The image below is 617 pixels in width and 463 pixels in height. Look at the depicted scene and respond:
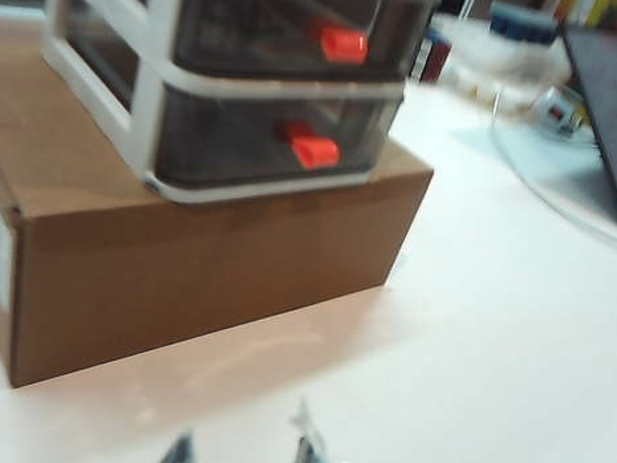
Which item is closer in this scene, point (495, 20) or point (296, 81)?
point (296, 81)

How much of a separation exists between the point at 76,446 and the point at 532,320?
312 mm

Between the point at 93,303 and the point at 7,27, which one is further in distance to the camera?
the point at 7,27

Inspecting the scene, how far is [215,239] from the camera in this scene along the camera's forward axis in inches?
11.35

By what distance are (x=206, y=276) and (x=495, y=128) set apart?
23.29 inches

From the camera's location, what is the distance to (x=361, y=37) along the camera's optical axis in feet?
0.884

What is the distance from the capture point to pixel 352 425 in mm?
304

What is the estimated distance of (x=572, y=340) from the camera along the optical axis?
16.72 inches

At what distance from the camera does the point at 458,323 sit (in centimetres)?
40.2

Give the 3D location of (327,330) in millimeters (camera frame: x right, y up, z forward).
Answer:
(11, -59, 357)

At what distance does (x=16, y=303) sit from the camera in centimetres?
24.1

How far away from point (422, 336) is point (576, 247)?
24.9 cm

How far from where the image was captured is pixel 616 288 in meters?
0.508

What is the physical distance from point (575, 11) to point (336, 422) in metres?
0.937

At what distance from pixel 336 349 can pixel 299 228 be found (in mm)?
76

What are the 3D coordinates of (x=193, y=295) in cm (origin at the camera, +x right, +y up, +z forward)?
(-5.8, -3.2, 30.1)

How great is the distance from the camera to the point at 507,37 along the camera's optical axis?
86.2cm

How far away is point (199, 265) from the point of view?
0.956ft

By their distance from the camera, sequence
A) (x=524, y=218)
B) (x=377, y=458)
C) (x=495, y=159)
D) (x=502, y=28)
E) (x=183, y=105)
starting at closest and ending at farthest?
1. (x=183, y=105)
2. (x=377, y=458)
3. (x=524, y=218)
4. (x=495, y=159)
5. (x=502, y=28)

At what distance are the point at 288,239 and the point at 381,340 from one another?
92 mm

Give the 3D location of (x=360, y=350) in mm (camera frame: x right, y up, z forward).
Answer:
(30, -69, 351)

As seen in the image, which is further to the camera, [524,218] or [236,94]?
[524,218]

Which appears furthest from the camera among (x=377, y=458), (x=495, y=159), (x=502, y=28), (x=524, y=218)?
(x=502, y=28)
